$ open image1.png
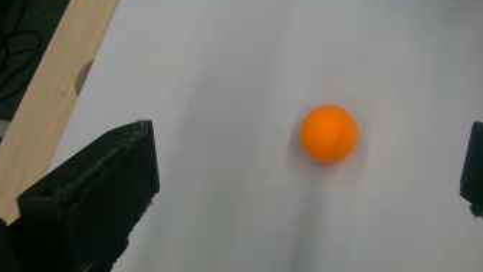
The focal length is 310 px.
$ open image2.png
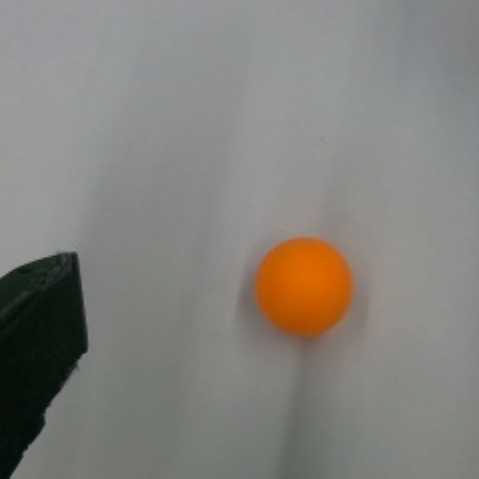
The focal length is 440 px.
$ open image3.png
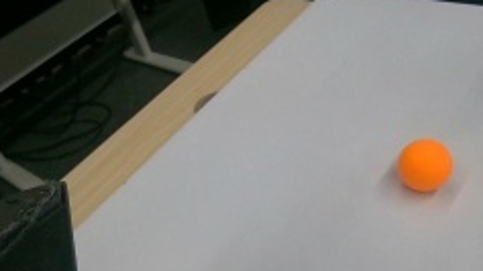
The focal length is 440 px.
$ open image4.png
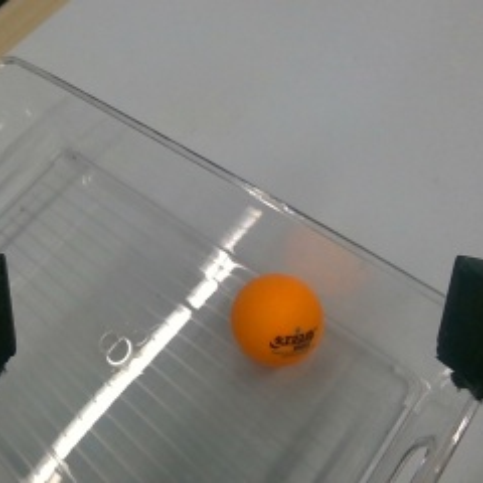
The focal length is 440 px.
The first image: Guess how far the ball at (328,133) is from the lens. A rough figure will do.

203 mm

